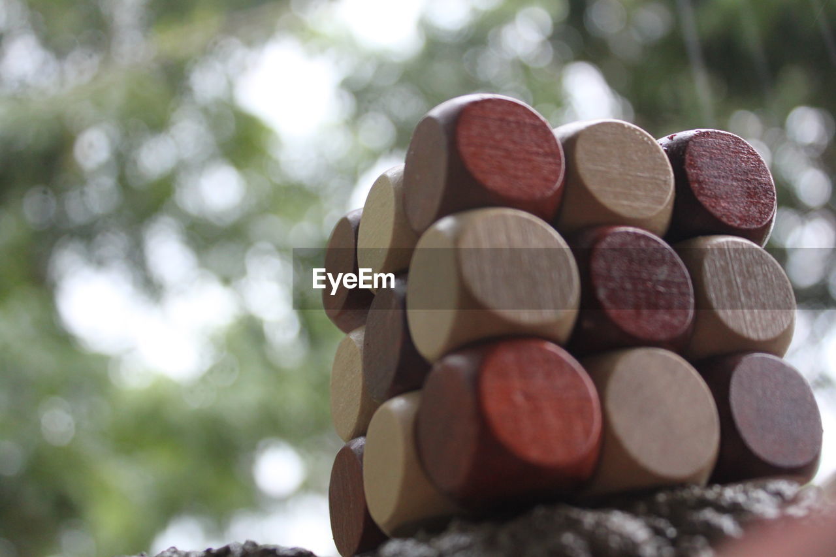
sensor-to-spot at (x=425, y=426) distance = 16.4 cm.
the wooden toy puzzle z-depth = 16.0 cm.
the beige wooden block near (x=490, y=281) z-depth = 15.8 cm.
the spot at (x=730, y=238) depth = 17.7 cm.
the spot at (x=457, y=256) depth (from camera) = 15.9 cm.
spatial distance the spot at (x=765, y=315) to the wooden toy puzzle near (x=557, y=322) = 3.7 cm.
